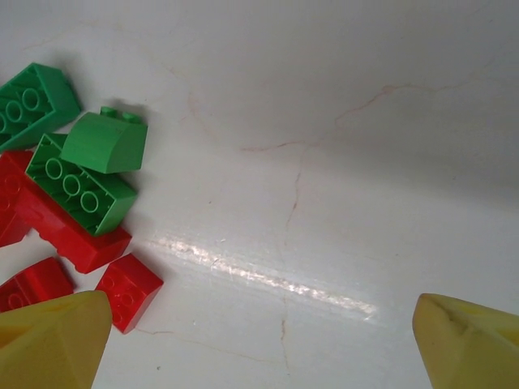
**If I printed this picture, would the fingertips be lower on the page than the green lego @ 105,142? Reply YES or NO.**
YES.

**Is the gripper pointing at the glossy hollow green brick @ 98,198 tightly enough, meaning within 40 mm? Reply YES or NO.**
NO.

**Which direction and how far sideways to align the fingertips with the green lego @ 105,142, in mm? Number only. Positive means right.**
-86

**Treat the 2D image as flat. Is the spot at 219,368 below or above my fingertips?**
Below.

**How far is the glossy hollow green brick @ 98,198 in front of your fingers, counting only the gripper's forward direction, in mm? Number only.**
97

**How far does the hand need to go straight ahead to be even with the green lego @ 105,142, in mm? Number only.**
99

